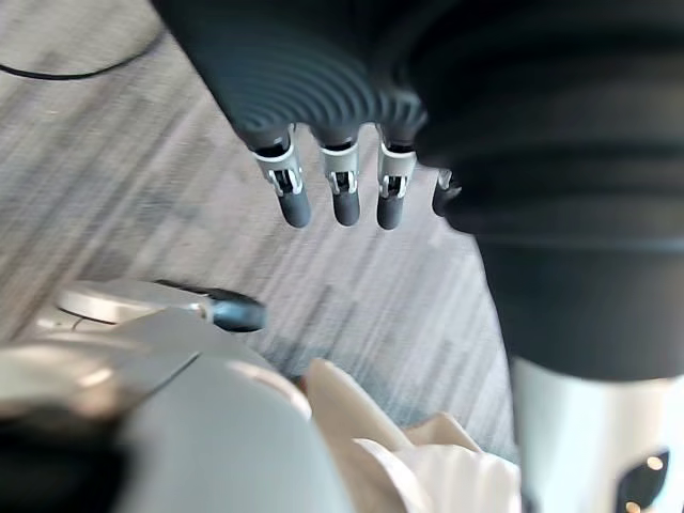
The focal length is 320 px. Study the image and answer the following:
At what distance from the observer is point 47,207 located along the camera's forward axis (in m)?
0.506

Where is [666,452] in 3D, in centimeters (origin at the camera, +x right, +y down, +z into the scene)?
(6.2, 3.7, 6.3)

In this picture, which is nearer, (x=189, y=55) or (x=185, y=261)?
(x=189, y=55)

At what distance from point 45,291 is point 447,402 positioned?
81.1 centimetres

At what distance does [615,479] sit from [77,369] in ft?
0.634

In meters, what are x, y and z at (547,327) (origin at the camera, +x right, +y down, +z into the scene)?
(0.038, 0.012, 0.063)

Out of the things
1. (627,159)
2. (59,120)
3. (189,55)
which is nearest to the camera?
(627,159)

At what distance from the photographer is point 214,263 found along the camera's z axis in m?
0.592

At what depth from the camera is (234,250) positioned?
1.991 ft

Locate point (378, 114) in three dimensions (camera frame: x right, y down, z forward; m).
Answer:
(0.007, -0.037, 0.080)

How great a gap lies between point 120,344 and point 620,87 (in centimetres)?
21.7

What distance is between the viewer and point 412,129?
0.087 m

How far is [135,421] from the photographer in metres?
0.133

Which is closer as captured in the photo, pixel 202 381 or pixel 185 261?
pixel 202 381

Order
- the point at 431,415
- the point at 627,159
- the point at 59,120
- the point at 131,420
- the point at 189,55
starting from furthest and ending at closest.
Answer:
1. the point at 431,415
2. the point at 59,120
3. the point at 131,420
4. the point at 189,55
5. the point at 627,159

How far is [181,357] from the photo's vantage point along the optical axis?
0.173 meters

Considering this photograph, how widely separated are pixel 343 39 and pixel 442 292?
774mm

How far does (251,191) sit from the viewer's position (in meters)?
0.625

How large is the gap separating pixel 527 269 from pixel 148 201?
2.084ft

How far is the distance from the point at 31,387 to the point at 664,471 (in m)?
0.208

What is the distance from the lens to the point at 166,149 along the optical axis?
570mm

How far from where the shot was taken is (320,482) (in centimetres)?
14.6

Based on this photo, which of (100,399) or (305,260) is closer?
(100,399)
